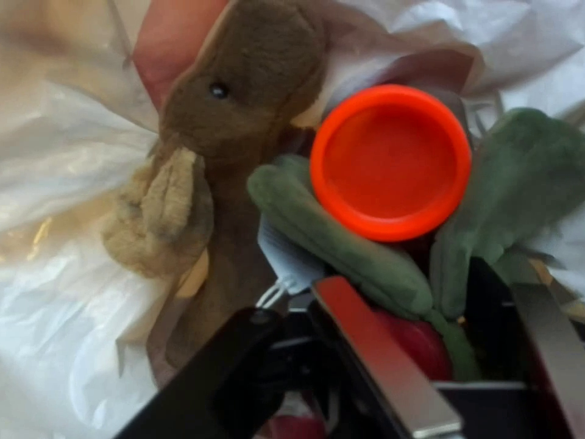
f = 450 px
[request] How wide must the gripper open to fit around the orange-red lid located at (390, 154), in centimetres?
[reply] 4.6 cm
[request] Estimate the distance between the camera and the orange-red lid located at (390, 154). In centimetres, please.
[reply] 13.8 cm
